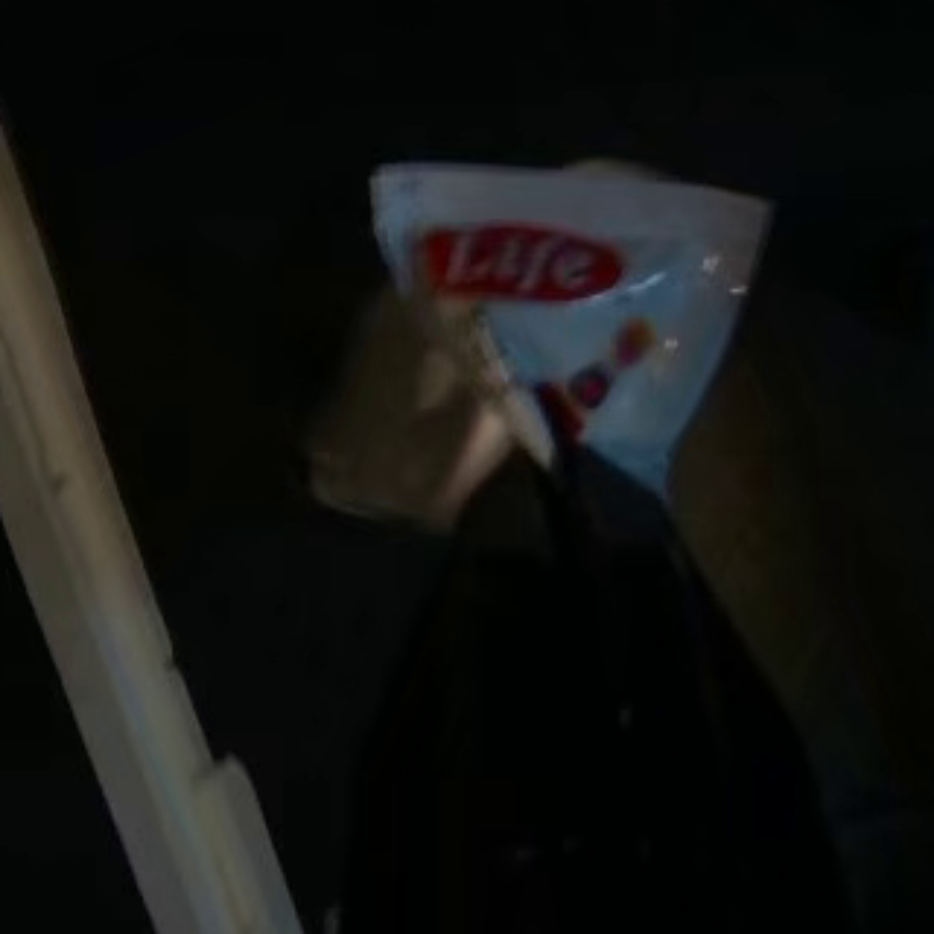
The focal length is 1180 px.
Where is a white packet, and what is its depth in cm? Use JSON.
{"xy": [570, 284], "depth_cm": 11.7}
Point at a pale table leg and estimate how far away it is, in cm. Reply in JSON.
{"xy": [18, 503], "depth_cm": 51.6}
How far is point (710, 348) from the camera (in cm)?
12.1
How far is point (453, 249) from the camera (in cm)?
11.8
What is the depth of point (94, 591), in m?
0.525
